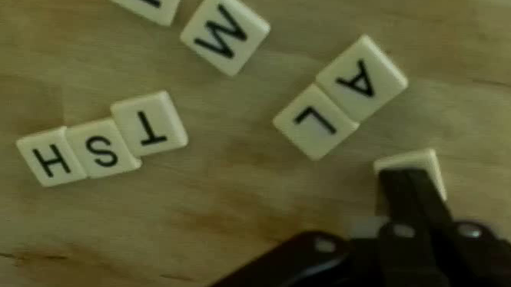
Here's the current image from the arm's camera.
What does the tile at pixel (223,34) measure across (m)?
Around 0.02 m
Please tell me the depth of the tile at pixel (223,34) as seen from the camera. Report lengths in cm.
Around 15 cm
